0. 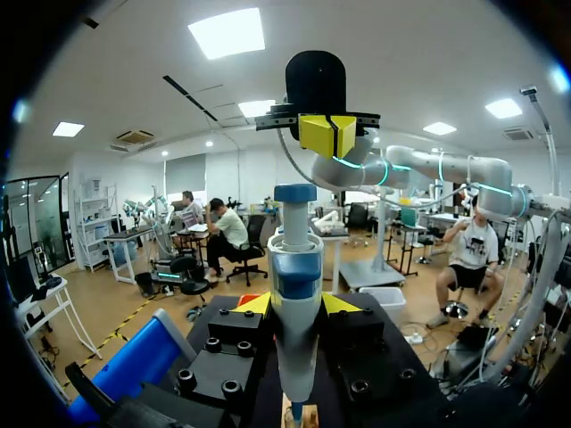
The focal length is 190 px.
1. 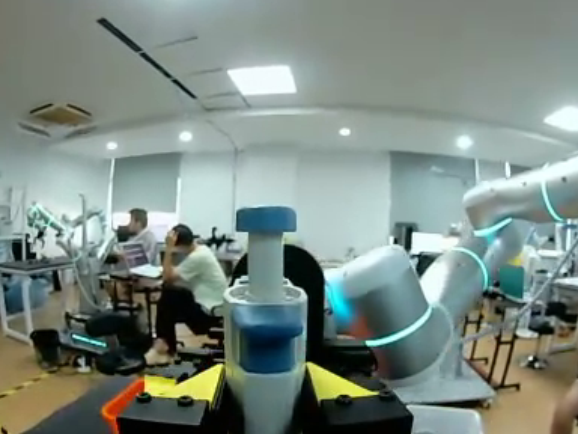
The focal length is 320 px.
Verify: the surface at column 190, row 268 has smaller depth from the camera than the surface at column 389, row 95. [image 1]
Yes
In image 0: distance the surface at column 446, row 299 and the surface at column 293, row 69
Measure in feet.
6.5
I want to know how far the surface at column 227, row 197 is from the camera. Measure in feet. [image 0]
17.3
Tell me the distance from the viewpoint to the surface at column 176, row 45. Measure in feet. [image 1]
7.4
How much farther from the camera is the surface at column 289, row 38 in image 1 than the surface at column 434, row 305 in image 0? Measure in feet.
2.4
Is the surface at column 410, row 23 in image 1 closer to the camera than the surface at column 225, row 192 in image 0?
Yes
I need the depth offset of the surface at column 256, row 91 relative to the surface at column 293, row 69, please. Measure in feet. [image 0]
6.5
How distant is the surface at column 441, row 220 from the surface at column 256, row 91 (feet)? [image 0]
11.6
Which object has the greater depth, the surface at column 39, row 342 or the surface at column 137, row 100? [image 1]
surface at column 137, row 100
